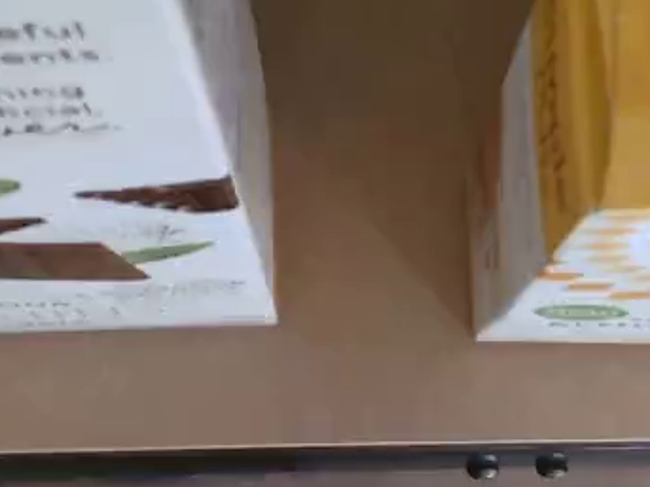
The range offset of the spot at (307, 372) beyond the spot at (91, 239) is 10 cm.
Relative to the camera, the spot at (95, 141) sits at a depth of 14 cm.
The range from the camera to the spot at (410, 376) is 28 cm.
